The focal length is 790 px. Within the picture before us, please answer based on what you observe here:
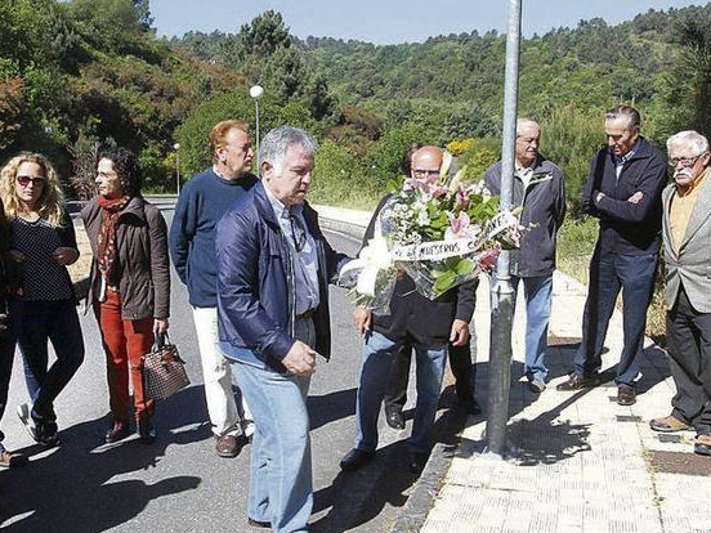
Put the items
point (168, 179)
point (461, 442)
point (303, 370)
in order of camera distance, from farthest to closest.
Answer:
point (168, 179) > point (461, 442) > point (303, 370)

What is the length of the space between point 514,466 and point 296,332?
5.80 ft

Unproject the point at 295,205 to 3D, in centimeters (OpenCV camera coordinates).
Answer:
(-29, -29, 377)

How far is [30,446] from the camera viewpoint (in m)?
5.16

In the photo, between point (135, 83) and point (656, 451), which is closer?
point (656, 451)

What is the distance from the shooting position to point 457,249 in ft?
13.0

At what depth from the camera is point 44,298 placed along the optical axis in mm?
4946

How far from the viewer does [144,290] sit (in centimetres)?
513

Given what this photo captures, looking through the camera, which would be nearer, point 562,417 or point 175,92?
point 562,417

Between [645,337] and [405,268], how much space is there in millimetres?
4694

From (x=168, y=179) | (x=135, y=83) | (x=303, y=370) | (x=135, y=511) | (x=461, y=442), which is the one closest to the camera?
(x=303, y=370)

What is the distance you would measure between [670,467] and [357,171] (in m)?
29.7

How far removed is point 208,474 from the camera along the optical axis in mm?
4777

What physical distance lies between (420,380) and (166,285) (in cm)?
176

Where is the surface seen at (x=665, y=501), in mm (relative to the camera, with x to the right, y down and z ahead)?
(1648, 1253, 4237)

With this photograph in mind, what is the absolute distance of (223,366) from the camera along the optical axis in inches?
198

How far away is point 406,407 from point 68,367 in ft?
8.34

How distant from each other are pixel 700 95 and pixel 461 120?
69524 millimetres

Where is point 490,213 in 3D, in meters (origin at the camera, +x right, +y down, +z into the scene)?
(0.70, -0.28, 4.14)

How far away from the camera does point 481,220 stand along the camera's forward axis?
413 centimetres

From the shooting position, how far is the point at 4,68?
50052mm

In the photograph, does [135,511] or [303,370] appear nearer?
[303,370]

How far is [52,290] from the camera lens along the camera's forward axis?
496 centimetres
